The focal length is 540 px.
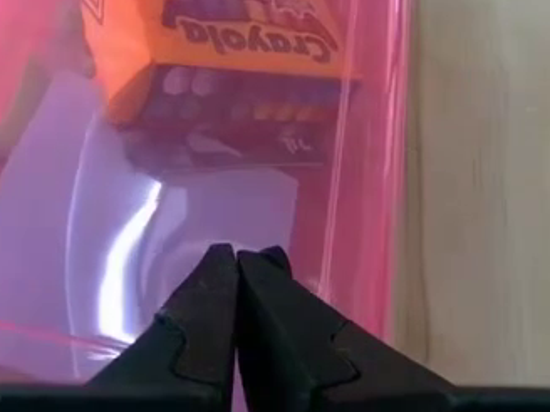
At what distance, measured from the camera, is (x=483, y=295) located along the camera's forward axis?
0.160 meters

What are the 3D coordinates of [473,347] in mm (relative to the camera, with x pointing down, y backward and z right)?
(37, -155, 52)

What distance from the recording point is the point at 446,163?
0.559 ft

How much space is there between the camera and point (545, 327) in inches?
6.36

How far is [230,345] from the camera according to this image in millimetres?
69

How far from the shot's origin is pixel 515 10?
194mm

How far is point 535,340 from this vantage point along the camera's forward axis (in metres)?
0.160

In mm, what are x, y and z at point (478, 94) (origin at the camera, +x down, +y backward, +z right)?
(-35, -180, 63)

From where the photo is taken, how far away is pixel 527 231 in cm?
16.9

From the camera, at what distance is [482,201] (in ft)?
0.553

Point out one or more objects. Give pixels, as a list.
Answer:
- orange Crayola box (215,20)
